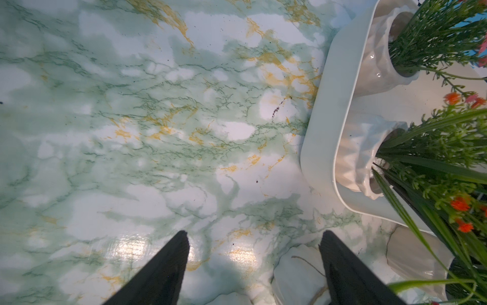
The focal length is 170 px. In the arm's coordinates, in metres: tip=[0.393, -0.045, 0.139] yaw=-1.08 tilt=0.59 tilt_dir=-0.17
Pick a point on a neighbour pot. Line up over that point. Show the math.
Neighbour pot: pixel (411, 261)
Where the gripper would land: (212, 185)
Gap right in the picture ≈ 0.340 m
Gap up in the picture ≈ -0.149 m
Picture right, in the arm's axes = (cos(yaw), sin(yaw)) = (cos(-1.08), sin(-1.08)) = (0.471, -0.882)
Picture up, in the arm's axes = (-sin(yaw), cos(yaw)) = (0.882, 0.471)
Move = gap right * picture right + gap up * picture up = 0.340 * (0.471, -0.882) + (-0.149) * (0.882, 0.471) = (0.029, -0.370) m
Target = tip + move = (0.393, -0.045) + (0.029, -0.370) = (0.422, -0.415) m
Distance to move = sqrt(0.029^2 + (-0.370)^2) = 0.371 m
Already lined up (within 0.02 m)? 0.371 >= 0.02, so no
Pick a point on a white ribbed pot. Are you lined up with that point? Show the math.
White ribbed pot: pixel (367, 129)
Where the gripper would land: (212, 185)
Gap right in the picture ≈ 0.160 m
Gap up in the picture ≈ 0.064 m
Picture right, in the arm's axes = (cos(yaw), sin(yaw)) = (cos(-1.08), sin(-1.08)) = (0.471, -0.882)
Picture up, in the arm's axes = (-sin(yaw), cos(yaw)) = (0.882, 0.471)
Move = gap right * picture right + gap up * picture up = 0.160 * (0.471, -0.882) + 0.064 * (0.882, 0.471) = (0.132, -0.111) m
Target = tip + move = (0.393, -0.045) + (0.132, -0.111) = (0.525, -0.156) m
Distance to move = sqrt(0.132^2 + (-0.111)^2) = 0.172 m
Lined up (within 0.02 m)? 0.172 >= 0.02, so no
